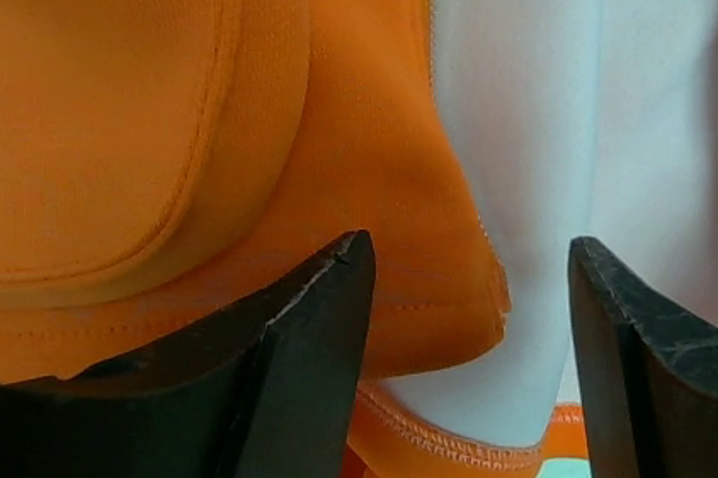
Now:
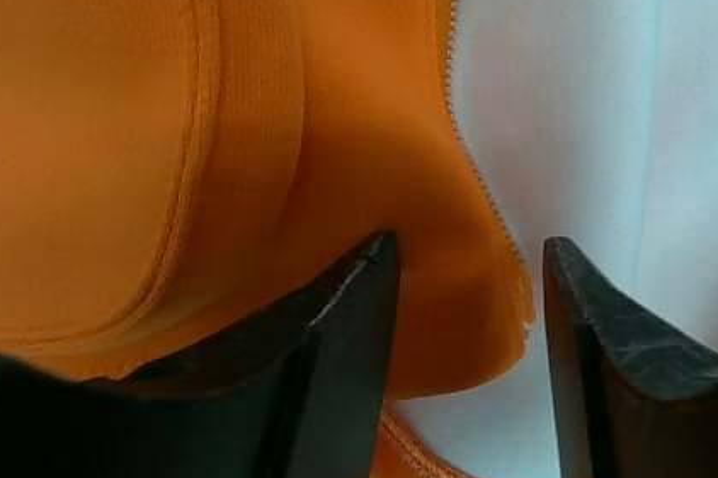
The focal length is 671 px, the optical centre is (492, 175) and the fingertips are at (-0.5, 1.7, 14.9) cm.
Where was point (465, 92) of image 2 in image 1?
[441, 81]
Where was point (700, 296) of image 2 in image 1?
[648, 264]
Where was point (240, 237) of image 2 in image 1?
[246, 195]
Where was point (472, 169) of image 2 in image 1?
[451, 152]
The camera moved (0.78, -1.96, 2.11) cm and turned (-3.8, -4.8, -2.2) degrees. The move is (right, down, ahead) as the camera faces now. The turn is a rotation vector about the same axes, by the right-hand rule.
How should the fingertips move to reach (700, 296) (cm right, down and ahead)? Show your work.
Match in image 1: (648, 264)
Lens distortion: small
Corrected for the turn = (648, 264) rotated by (3.8, 4.8, 2.2) degrees = (704, 228)
Disparity in y = 228 - 296 = -68 px
Pixels from centre = 228 - 175 = 53 px
Depth = (focal length * move down - pixels from centre * move ahead) / disparity = (671 * (-1.96) - 53 * 2.11) / (-68) = (-1315.16 - 111.83) / (-68) = -1426.99 / (-68) = 21.0 cm
Right of the camera = (x - centre x) * depth / focal length = (700 - 492) * 21.0 / 671 = 6.5 cm
Down from the camera = (y - centre y) * depth / focal length = (296 - 175) * 21.0 / 671 = 3.8 cm
Offset = (right, down, depth) - fingertips = (6.5, 3.8, 21.0) - (-0.5, 1.7, 14.9) = (7.0, 2.1, 6.1) cm
Would the fingertips close on that exact spot? no
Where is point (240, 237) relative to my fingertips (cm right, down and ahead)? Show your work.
Match in image 1: (246, 195)
Lens distortion: small
Corrected for the turn = (246, 195) rotated by (3.8, 4.8, 2.2) degrees = (308, 142)
Disparity in y = 142 - 237 = -95 px
Pixels from centre = 142 - 175 = -33 px
Depth = (focal length * move down - pixels from centre * move ahead) / disparity = (671 * (-1.96) - (-33) * 2.11) / (-95) = (-1315.16 - (-69.63)) / (-95) = -1245.53 / (-95) = 13.1 cm
Right of the camera = (x - centre x) * depth / focal length = (240 - 492) * 13.1 / 671 = -4.9 cm
Down from the camera = (y - centre y) * depth / focal length = (237 - 175) * 13.1 / 671 = 1.2 cm
Offset = (right, down, depth) - fingertips = (-4.9, 1.2, 13.1) - (-0.5, 1.7, 14.9) = (-4.4, -0.5, -1.8) cm
Would the fingertips close on that exact spot? maybe
